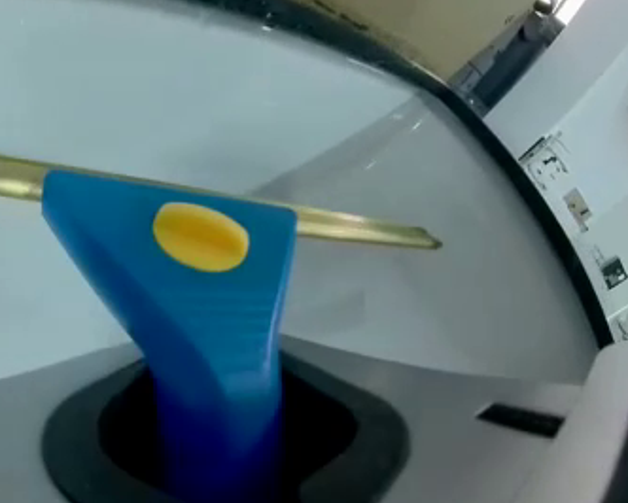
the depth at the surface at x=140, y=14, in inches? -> It's 2.6 inches away.
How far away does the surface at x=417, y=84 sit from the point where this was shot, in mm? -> Close to 204 millimetres.
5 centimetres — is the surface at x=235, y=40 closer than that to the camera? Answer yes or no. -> No.
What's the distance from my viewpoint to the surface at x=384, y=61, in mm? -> Somewhere near 164 millimetres.
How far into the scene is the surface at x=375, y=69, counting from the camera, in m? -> The depth is 0.167 metres.
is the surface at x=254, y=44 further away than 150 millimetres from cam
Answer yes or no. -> No.
